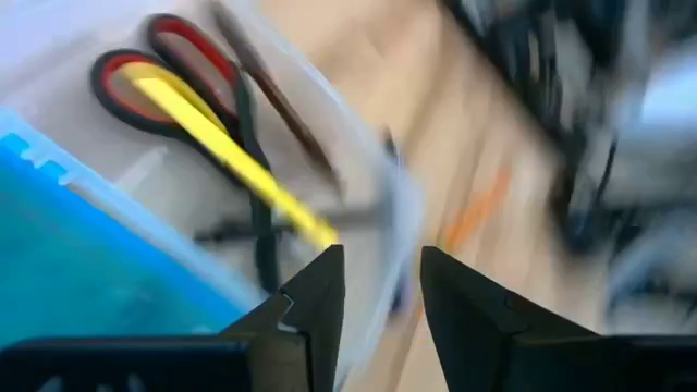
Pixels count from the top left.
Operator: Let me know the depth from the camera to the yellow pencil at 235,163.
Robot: approx. 17.9 cm
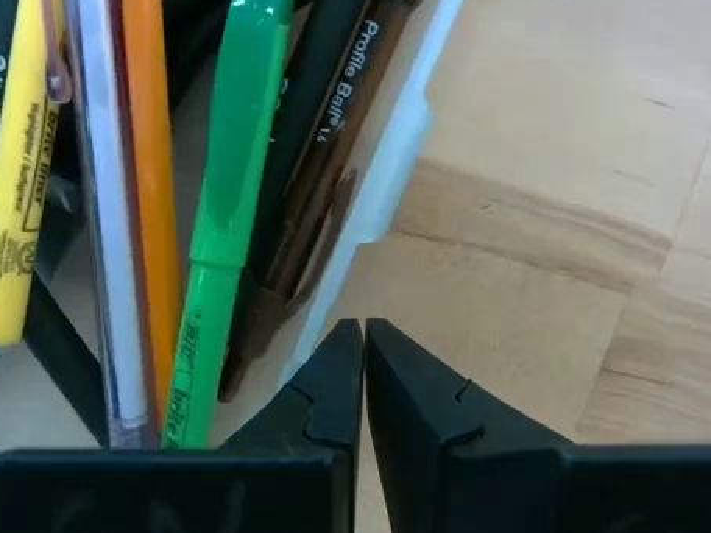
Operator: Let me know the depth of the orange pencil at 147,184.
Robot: approx. 8.9 cm
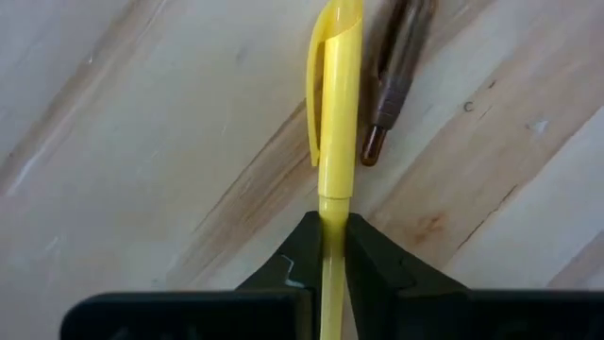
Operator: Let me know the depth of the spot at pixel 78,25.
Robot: approx. 8.6 cm
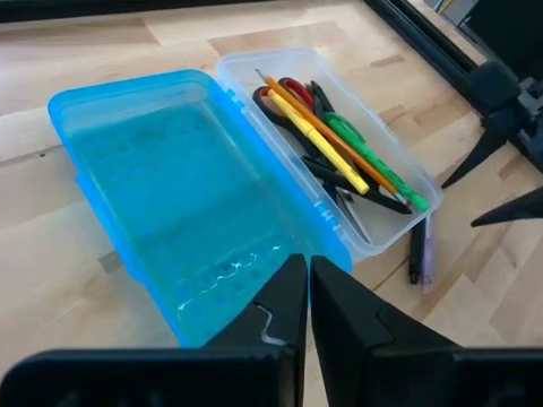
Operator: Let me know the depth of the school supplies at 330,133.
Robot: approx. 35.4 cm
